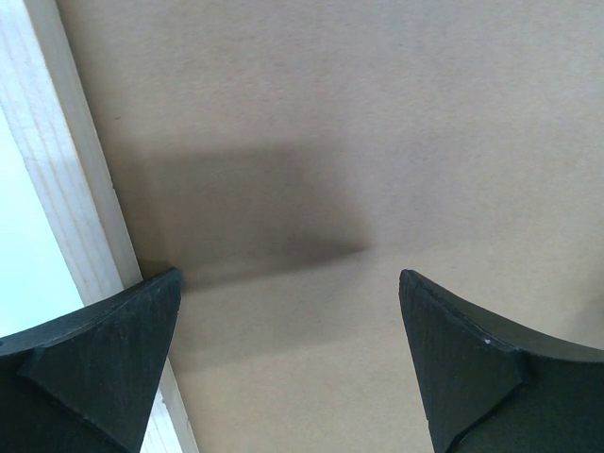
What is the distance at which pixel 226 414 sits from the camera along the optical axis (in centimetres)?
19.5

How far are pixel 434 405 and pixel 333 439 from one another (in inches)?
5.36

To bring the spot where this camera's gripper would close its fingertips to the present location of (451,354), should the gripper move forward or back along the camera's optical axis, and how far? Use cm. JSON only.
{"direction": "back", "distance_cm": 5.2}

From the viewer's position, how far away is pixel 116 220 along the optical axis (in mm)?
134

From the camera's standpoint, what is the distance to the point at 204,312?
0.543ft

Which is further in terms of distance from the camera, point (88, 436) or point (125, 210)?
point (125, 210)

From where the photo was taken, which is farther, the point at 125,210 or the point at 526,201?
the point at 526,201

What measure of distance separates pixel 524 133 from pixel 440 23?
0.06 metres

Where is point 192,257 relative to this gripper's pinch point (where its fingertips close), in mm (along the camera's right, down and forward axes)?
(-40, -8, 4)

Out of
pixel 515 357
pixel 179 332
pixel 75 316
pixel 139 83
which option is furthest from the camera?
pixel 179 332

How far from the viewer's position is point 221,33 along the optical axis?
0.12 metres

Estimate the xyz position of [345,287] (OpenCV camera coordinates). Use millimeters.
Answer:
(19, 27, 176)

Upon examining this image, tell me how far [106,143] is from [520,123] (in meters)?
0.17

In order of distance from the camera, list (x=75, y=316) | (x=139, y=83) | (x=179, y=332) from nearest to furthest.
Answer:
(x=75, y=316) → (x=139, y=83) → (x=179, y=332)

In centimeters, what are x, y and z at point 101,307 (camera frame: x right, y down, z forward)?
(-5.7, 2.1, 10.3)

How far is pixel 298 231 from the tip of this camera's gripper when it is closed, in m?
0.02

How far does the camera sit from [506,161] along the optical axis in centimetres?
16.4

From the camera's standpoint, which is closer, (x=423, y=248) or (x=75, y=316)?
(x=75, y=316)

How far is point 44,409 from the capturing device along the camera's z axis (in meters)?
0.07

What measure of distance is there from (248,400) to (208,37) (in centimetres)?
17.0

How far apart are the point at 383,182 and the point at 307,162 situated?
3.5cm

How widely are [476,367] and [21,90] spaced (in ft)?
0.46

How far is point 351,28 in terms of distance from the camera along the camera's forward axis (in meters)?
0.13

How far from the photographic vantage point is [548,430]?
62mm

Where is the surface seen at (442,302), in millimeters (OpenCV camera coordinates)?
(40, 21, 107)

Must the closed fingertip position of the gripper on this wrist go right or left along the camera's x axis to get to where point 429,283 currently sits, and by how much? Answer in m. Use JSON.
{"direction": "right", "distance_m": 0.049}

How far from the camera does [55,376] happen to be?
0.246 feet
